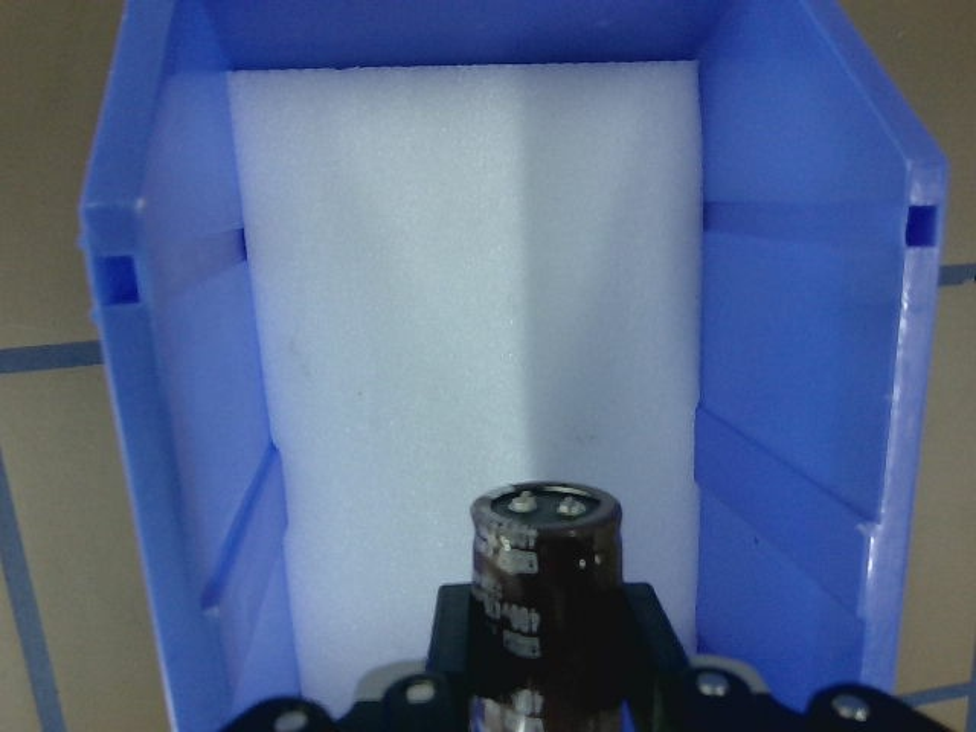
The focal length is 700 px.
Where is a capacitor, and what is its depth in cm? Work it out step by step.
Pixel: (546, 583)
Opposite edges: (471, 606), (620, 607)
Size in the image = √((620 - 471)² + (607 - 606)²) = 149 px
True size ≈ 3.0 cm
Distance = focal length × true size / size in the image = 700 × 3.0 / 149 = 14.1 cm
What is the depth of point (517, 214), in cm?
29.2
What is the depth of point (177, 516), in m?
0.178
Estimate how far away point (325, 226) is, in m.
0.280
